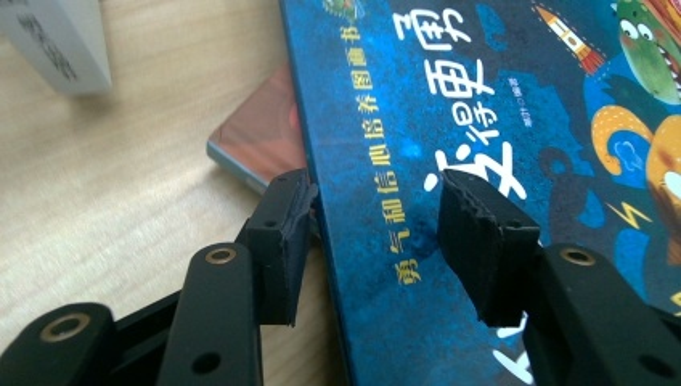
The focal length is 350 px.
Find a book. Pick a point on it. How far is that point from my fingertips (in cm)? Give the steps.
Where the fingertips would meet: at (371, 199), depth ~ 11.2 cm
Book: at (254, 145), depth ~ 10.9 cm
Forward = object depth - fingertip depth = 10.9 - 11.2 = -0.3 cm
Right of the fingertips ~ -3.7 cm
Down from the fingertips ~ -1.7 cm
Straight-line distance = sqrt(forward**2 + right**2 + down**2) = sqrt((-0.3)**2 + (-3.7)**2 + (-1.7)**2) = 4.1 cm
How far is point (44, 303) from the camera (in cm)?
9.7
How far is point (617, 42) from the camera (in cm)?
17.8
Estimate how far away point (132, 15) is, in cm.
13.3
